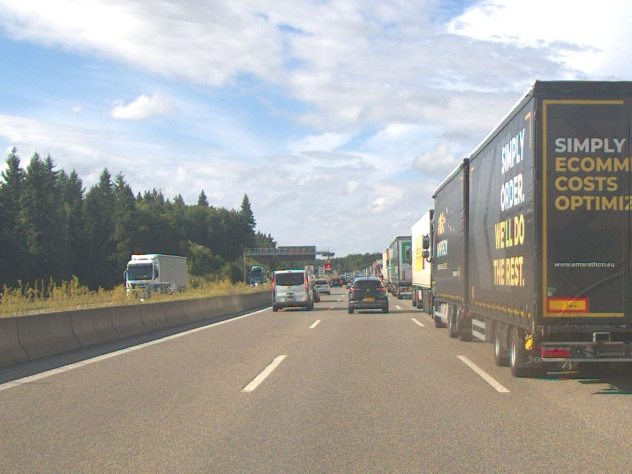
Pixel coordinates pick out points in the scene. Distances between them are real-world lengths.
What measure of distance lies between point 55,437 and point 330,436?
8.91ft

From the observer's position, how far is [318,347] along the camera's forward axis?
21.7 meters

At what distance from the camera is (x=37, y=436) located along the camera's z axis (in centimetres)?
978

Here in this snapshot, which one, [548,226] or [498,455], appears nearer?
[498,455]

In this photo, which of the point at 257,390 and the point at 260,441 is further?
the point at 257,390

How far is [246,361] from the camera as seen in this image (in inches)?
727

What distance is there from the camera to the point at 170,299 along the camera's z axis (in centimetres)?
3687

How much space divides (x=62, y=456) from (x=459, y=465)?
3511 mm

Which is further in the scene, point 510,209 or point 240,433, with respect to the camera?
point 510,209

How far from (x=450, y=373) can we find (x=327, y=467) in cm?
805

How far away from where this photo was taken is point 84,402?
1240 centimetres

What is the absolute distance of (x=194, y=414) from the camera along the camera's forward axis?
11.2 m

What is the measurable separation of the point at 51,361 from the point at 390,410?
9.76 m

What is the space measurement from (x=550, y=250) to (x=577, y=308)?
813mm

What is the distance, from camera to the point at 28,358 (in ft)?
62.3

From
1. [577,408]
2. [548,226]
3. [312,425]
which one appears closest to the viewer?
[312,425]

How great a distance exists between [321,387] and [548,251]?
3.76 m

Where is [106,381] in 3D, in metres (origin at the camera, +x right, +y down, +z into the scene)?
(-3.20, 2.11, 15.16)

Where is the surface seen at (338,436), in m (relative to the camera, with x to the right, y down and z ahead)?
(0.22, 1.87, 9.55)

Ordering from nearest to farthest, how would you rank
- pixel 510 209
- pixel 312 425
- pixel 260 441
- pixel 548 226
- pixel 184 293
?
pixel 260 441
pixel 312 425
pixel 548 226
pixel 510 209
pixel 184 293

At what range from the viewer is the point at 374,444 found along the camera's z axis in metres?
9.10

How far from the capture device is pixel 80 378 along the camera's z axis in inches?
615

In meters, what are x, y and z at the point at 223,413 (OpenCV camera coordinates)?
(-1.06, 1.94, 11.30)
